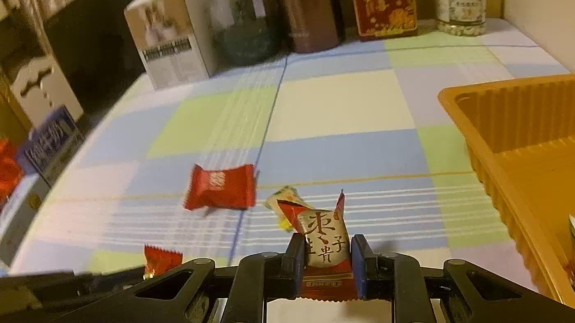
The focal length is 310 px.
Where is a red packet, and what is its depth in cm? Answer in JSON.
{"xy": [327, 273], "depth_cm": 12.8}
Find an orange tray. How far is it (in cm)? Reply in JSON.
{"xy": [557, 147], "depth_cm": 25.1}
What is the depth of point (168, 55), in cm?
48.4
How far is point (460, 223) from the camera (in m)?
0.22
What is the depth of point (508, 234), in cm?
20.3
